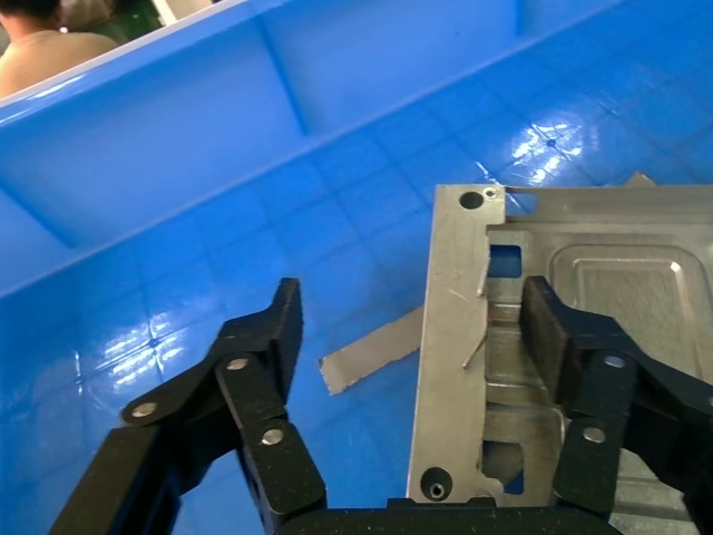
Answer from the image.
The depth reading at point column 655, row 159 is 0.280 meters.
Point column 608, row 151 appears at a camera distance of 0.292 meters.
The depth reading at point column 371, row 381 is 0.243 meters.
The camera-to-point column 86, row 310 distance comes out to 0.320 meters.
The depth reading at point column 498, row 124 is 0.327 meters.
